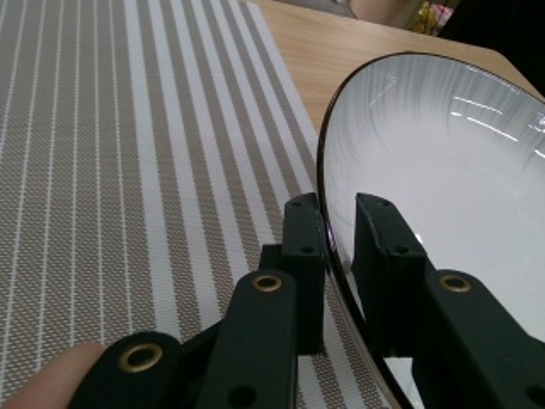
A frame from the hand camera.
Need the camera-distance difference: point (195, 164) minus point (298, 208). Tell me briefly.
From the viewpoint, point (195, 164) is farther than point (298, 208) by approximately 175 millimetres.
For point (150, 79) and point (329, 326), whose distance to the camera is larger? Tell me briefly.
Checking point (150, 79) against point (329, 326), the farther from the camera turns out to be point (150, 79).
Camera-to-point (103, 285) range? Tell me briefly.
The range from the camera to point (103, 285) is 204 millimetres.
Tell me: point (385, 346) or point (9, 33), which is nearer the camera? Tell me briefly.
Comparing point (385, 346) and point (9, 33), the smaller distance from the camera belongs to point (385, 346).
